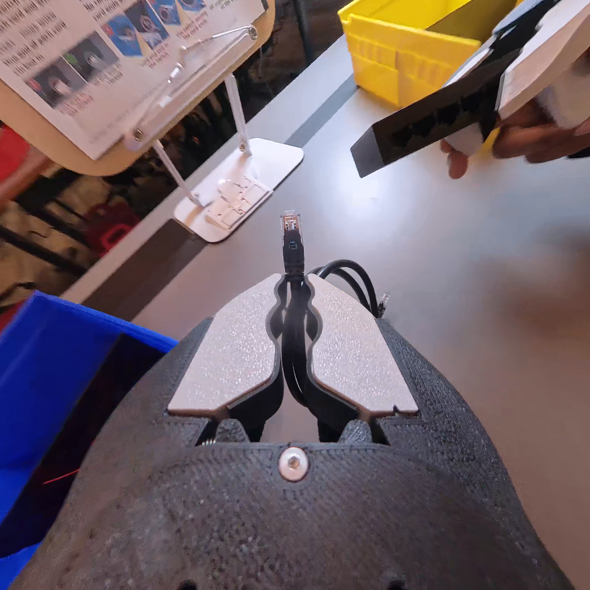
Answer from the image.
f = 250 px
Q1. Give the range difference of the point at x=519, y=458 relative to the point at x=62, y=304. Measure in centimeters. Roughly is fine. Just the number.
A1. -11

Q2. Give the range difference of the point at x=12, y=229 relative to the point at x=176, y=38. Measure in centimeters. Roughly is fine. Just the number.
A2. 253

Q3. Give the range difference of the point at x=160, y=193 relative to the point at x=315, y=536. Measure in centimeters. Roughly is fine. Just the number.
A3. 191

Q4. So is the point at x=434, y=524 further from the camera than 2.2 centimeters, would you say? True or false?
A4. true

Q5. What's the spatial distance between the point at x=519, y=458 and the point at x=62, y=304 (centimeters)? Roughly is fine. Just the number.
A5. 45

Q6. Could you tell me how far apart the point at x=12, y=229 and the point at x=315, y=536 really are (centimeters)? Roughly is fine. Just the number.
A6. 430

